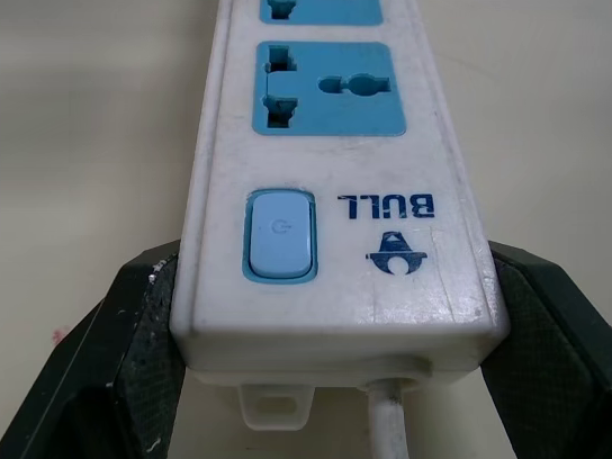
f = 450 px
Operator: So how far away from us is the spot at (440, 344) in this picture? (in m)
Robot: 0.075 meters
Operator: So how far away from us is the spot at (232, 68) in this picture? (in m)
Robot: 0.105 meters
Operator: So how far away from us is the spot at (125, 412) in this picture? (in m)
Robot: 0.060 meters
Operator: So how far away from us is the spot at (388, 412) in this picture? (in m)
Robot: 0.082 meters
